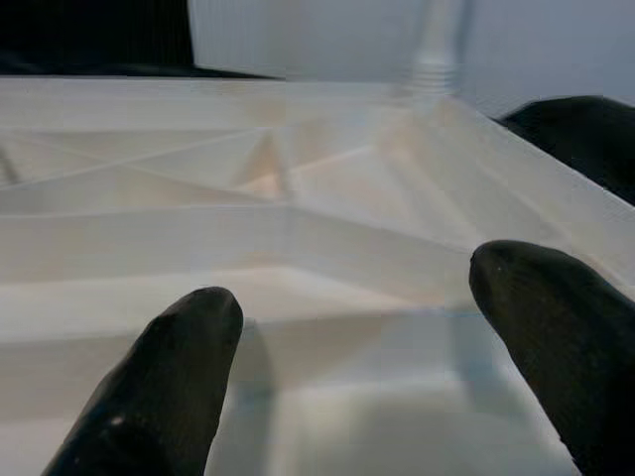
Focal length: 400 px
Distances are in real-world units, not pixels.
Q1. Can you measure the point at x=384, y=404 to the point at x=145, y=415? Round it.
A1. 4 in

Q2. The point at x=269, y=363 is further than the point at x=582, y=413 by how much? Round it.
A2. 2 in

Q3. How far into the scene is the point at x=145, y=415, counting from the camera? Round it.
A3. 2 in

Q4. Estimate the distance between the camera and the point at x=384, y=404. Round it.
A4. 5 in

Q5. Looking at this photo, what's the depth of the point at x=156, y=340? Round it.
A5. 3 in

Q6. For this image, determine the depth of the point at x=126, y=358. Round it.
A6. 3 in

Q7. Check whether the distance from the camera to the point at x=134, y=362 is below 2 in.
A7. Nope

